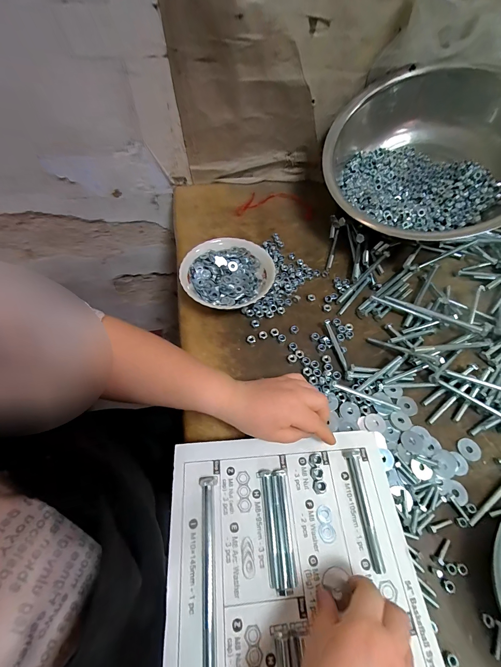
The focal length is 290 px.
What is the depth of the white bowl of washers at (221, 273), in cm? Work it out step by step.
Edge pixels: (178, 273), (276, 273)
Physical span ≈ 16.1 cm
Span in the image = 276 - 178 = 98 px
Distance = focal length × physical span / span in the image = 290 × 16.1 / 98 = 47.6 cm
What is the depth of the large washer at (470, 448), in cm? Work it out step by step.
Edge pixels: (459, 439), (479, 459)
Physical span ≈ 3.6 cm
Span in the image = √((479 - 459)² + (459 - 439)²) = 28 px
Distance = focal length × physical span / span in the image = 290 × 3.6 / 28 = 37.3 cm
